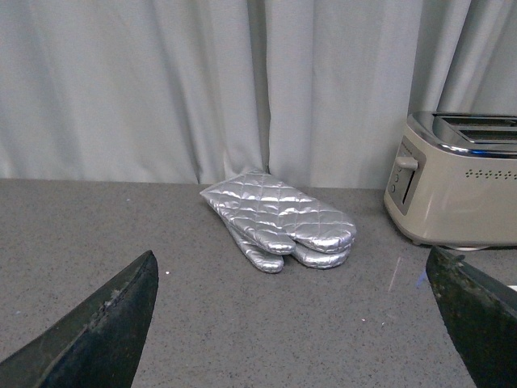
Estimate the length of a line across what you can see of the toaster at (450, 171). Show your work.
True span ≈ 22.6 cm
Opposite edges: (450, 113), (450, 246)
Apparent span = 246 - 113 = 133 px
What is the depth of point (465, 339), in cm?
8.3
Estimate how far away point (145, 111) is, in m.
0.61
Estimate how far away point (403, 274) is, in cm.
48.3
